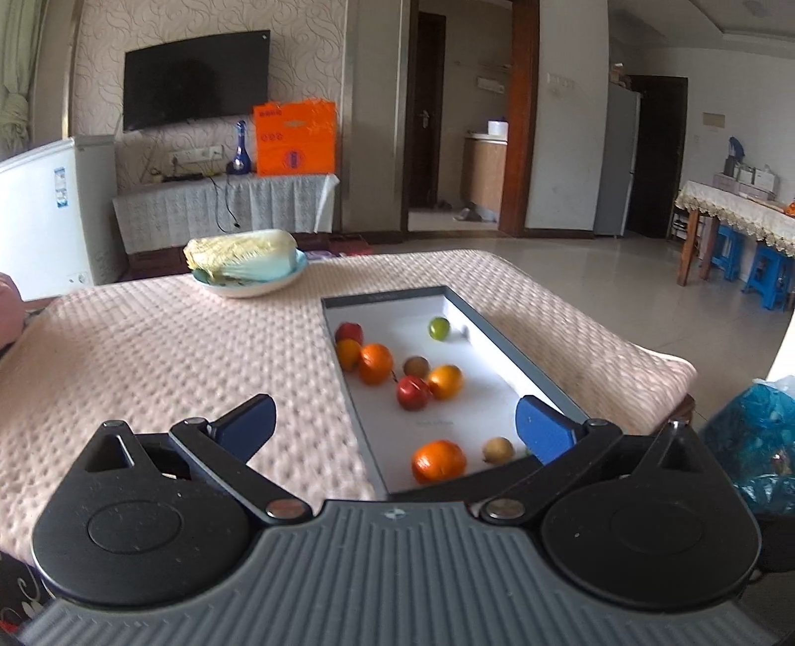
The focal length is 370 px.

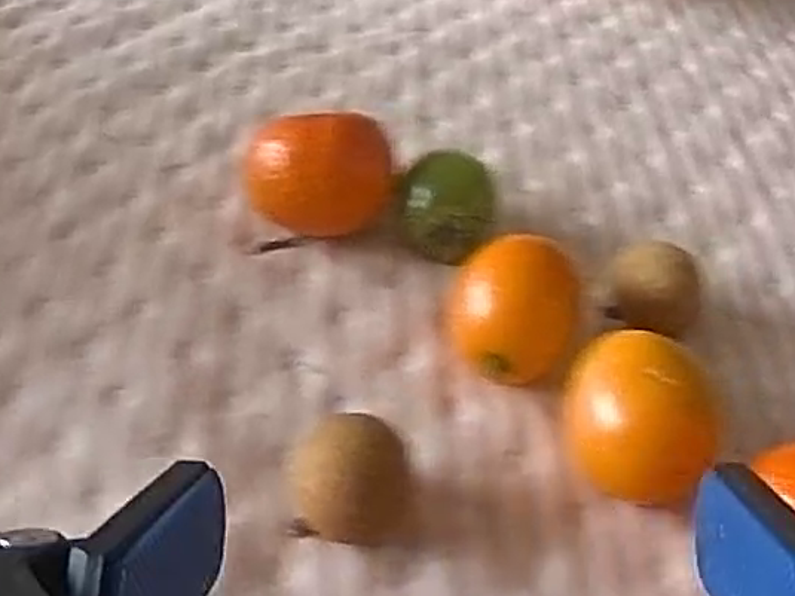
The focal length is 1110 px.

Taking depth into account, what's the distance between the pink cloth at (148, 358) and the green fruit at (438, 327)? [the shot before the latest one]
Roughly 14.2 inches.
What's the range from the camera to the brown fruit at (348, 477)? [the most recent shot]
Roughly 8.1 inches.
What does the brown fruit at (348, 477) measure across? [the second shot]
Roughly 1.0 inches.
